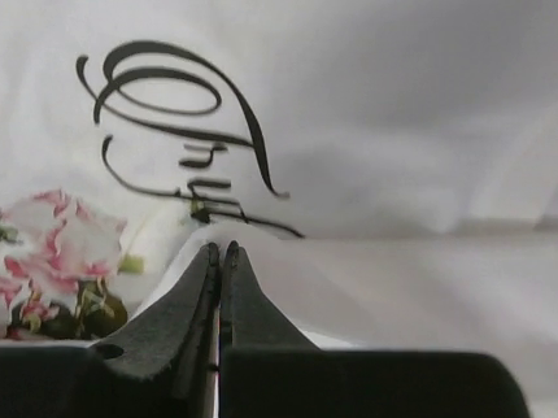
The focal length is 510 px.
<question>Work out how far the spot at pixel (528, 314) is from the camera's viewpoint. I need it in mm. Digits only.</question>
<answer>231</answer>
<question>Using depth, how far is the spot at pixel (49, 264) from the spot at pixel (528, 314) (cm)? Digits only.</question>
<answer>20.9</answer>
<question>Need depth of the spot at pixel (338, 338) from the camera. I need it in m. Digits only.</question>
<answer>0.224</answer>
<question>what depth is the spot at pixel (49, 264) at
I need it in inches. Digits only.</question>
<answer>8.4</answer>
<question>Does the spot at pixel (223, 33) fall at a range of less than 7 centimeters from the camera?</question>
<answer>No</answer>
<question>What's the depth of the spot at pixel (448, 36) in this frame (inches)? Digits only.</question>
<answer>7.2</answer>
